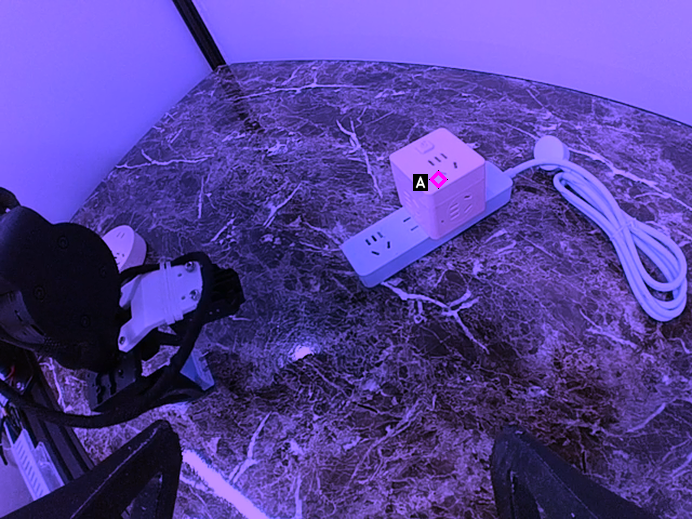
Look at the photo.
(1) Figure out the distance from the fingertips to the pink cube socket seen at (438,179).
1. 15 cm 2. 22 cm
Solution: 2.
